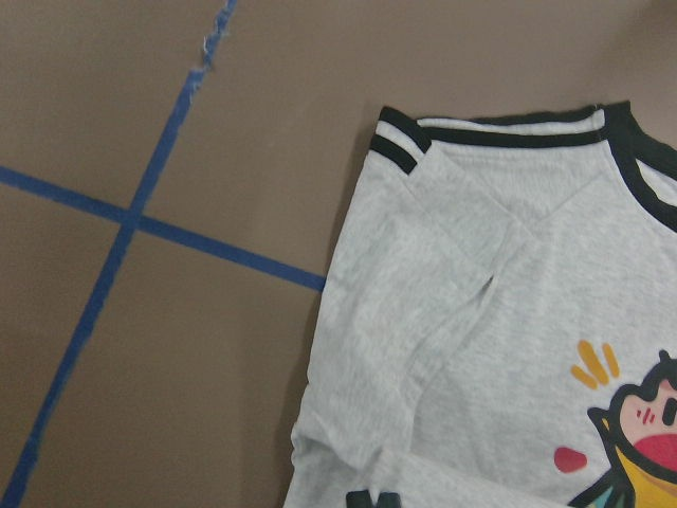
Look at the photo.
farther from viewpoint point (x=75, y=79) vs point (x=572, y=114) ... Point (x=572, y=114).
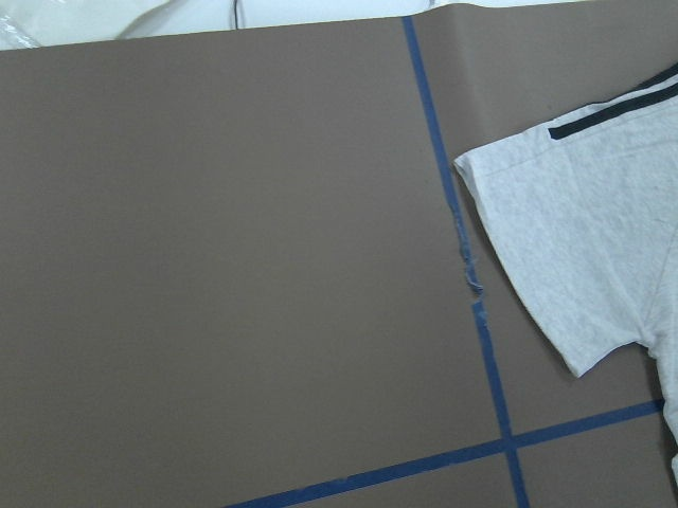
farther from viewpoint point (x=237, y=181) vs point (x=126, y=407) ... Point (x=237, y=181).
